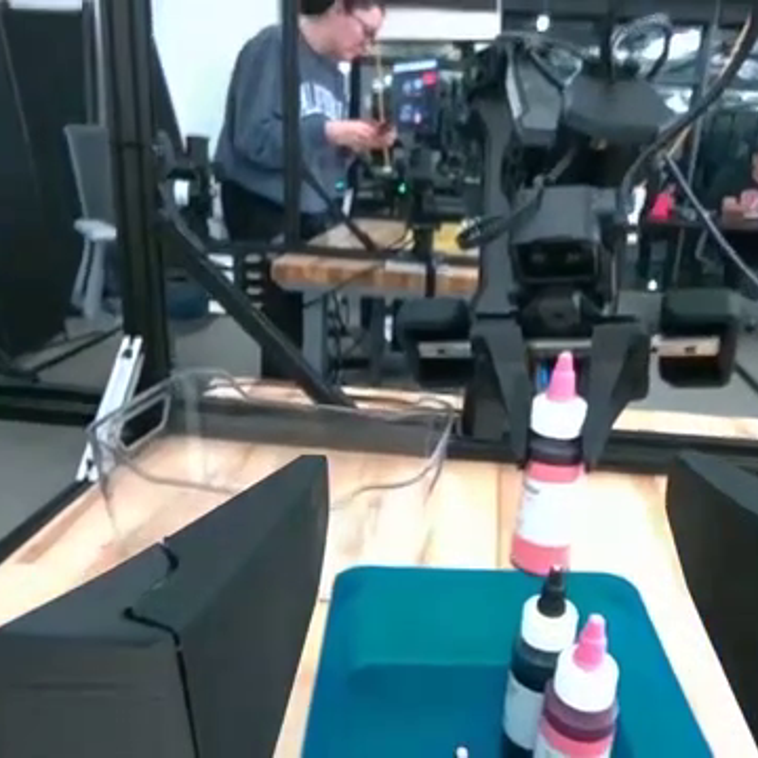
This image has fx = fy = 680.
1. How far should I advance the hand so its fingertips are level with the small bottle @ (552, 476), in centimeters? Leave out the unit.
20.4
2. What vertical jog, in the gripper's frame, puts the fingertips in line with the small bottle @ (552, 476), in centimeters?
down by 11.1
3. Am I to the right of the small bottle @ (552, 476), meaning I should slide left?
No.
